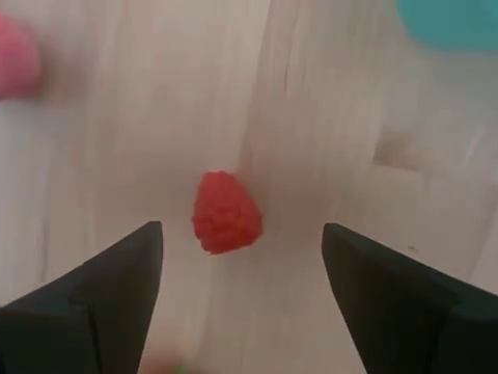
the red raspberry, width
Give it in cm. 2.1 centimeters
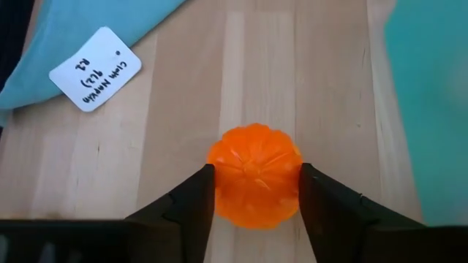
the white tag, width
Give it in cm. 3.4 centimeters
